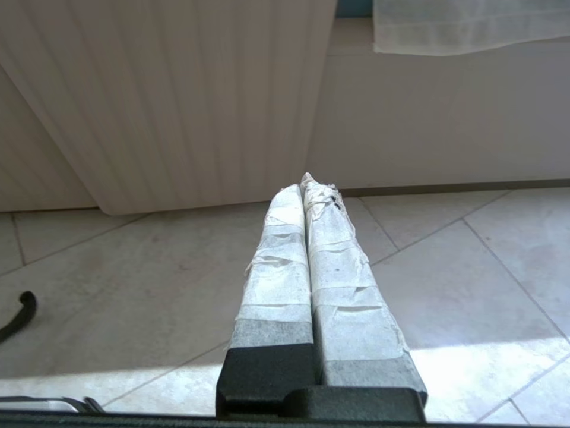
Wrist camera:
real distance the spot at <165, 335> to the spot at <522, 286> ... 74.9 centimeters.
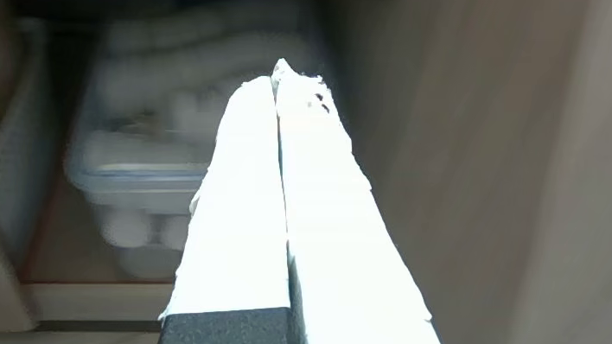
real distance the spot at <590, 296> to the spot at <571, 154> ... 7.1 centimeters.
